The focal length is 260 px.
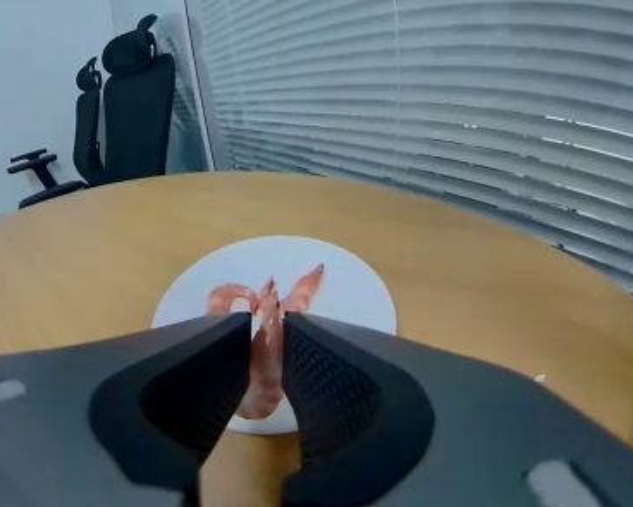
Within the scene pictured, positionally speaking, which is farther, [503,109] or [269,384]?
[503,109]

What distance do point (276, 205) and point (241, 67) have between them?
1.198 ft

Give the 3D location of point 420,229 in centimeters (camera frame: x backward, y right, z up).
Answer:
(-25.3, 10.2, 2.1)

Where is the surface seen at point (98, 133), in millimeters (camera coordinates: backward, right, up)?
(-1017, -1201, 614)

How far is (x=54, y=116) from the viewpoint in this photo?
93.1 centimetres

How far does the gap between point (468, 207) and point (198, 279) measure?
1.036 feet

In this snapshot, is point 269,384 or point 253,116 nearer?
point 269,384

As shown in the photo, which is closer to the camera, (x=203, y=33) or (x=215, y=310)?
(x=215, y=310)

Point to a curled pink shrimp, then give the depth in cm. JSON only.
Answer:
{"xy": [226, 298], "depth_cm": 17.3}

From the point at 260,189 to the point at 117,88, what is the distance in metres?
0.82

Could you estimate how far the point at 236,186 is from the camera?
0.35 metres

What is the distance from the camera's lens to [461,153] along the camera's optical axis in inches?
11.07

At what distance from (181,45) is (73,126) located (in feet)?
4.17

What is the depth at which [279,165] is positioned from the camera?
0.53 meters

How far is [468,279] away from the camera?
0.20m

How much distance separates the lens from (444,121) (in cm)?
27.1

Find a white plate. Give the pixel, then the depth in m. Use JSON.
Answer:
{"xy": [355, 287], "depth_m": 0.182}

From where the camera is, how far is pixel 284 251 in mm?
211

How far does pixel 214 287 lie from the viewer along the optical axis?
179 millimetres
